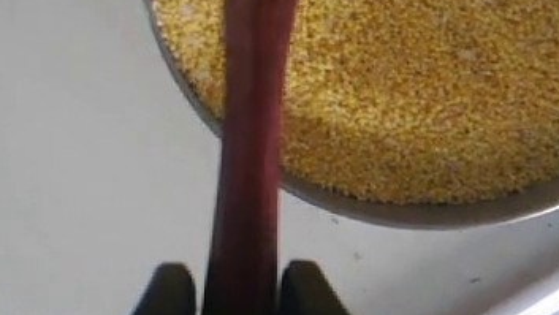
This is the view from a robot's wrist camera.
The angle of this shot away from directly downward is 18°.
